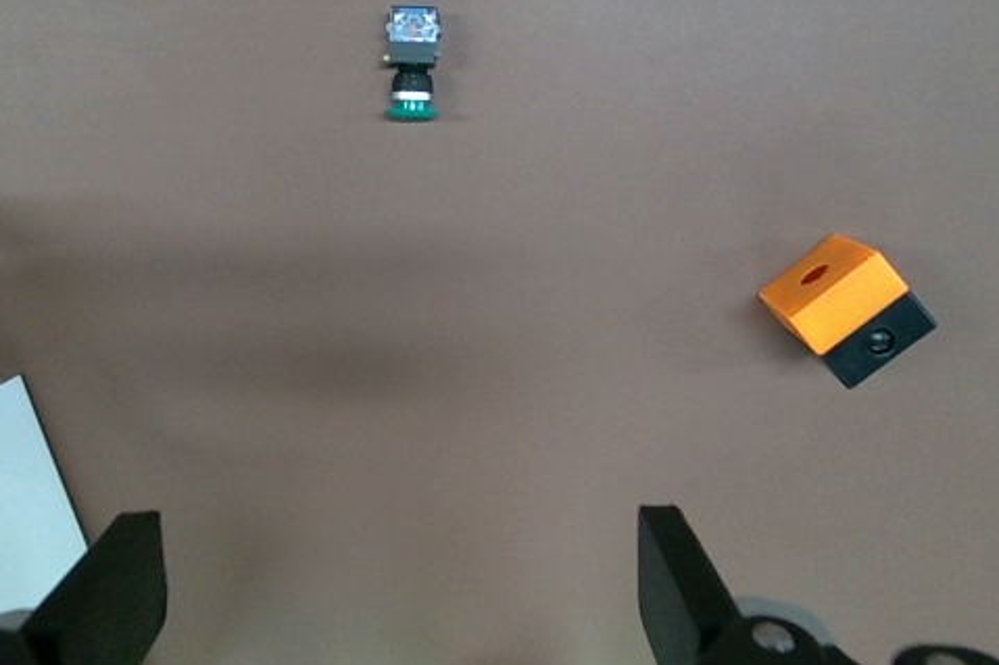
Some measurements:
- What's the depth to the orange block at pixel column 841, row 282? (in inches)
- approximately 20.5 in
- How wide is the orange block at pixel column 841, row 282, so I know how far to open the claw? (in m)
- approximately 0.073 m
